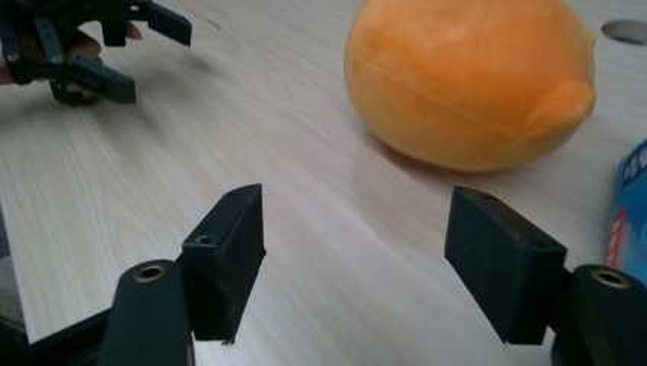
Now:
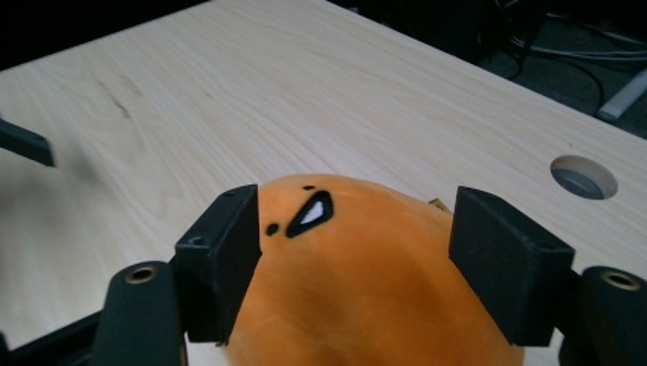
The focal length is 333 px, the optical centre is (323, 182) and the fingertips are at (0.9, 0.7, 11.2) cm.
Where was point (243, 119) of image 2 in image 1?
[319, 22]
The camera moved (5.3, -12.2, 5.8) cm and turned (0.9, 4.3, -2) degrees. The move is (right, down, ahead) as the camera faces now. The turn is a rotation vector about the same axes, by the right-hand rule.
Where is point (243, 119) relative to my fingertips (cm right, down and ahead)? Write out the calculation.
In image 1: (319, 22)
Lens distortion: small
Without the rotation = (319, 22) rotated by (-0.9, -4.3, 2) degrees = (300, 27)
Parallax in y = 27 - 119 = -92 px
Pixels from centre = 27 - 182 = -155 px
Depth = (focal length * move down - pixels from centre * move ahead) / parallax = (333 * (-12.2) - (-155) * 5.8) / (-92) = (-4062.6 - (-899)) / (-92) = -3163.6 / (-92) = 34.4 cm
Right of the camera = (x - centre x) * depth / focal length = (243 - 323) * 34.4 / 333 = -8.3 cm
Down from the camera = (y - centre y) * depth / focal length = (119 - 182) * 34.4 / 333 = -6.5 cm
From the fingertips = (right, down, depth) - fingertips = (-8.3, -6.5, 34.4) - (0.9, 0.7, 11.2) = (-9.2, -7.2, 23.2) cm
If I closed now, would that point be between the fingertips? no
